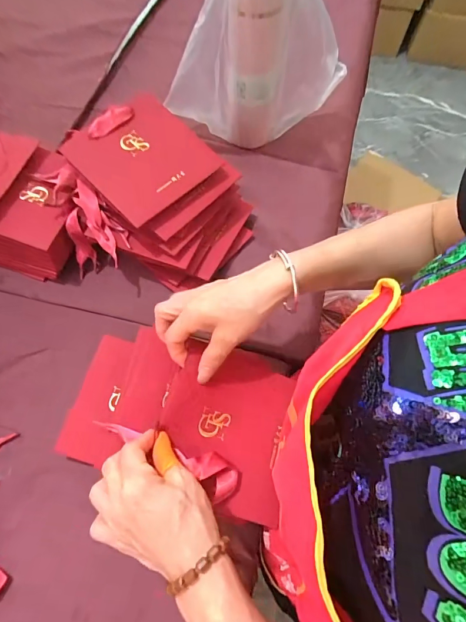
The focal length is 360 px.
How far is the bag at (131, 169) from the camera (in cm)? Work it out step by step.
Opposite edges: (113, 107), (193, 189)
Physical size ≈ 13.4 cm
Size in the image = √((193 − 113)² + (189 − 107)²) = 115 px
Distance = focal length × physical size ÷ size in the image = 360 × 13.4 ÷ 115 = 41.9 cm
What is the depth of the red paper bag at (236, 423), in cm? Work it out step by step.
Opposite edges: (255, 354), (233, 515)
Physical size ≈ 15.9 cm
Size in the image = √((255 − 233)² + (515 − 354)²) = 162 px
Distance = focal length × physical size ÷ size in the image = 360 × 15.9 ÷ 162 = 35.3 cm
